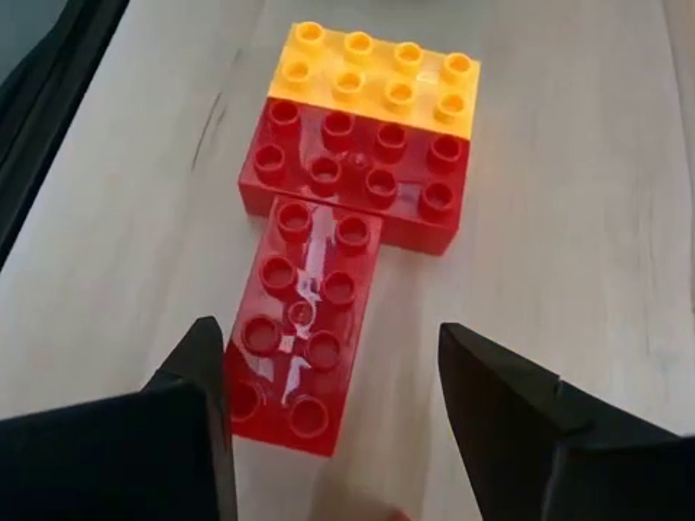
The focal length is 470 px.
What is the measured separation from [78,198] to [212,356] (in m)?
0.089

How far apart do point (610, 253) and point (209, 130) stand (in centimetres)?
13.4

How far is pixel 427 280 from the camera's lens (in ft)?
0.459

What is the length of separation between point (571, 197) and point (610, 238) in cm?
1.8

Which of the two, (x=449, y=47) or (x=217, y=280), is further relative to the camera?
(x=449, y=47)

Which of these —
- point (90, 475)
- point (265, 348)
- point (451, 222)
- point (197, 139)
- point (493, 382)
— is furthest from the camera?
point (197, 139)

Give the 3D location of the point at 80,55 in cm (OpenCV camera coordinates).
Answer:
(-9.2, -7.1, 15.9)

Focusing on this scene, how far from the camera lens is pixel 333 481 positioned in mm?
118

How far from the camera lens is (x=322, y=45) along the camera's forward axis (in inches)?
5.45

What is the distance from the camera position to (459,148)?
130 mm

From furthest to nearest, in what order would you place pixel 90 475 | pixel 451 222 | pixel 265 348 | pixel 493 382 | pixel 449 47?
pixel 449 47 > pixel 451 222 > pixel 265 348 > pixel 493 382 > pixel 90 475

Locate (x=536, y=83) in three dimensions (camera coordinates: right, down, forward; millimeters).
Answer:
(68, -64, 170)

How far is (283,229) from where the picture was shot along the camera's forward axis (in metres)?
0.116

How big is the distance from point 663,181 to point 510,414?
0.420 ft

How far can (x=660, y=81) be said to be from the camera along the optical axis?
17.5 cm

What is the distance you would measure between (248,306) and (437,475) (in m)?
0.066

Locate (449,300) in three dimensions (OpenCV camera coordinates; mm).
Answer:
(30, 12, 138)

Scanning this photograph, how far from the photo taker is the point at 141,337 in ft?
0.418

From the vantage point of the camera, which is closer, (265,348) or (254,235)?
(265,348)

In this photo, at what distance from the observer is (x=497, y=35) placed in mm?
177

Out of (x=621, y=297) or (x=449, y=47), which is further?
(x=449, y=47)

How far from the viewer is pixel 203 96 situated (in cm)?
15.8

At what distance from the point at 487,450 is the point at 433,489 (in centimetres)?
4.6
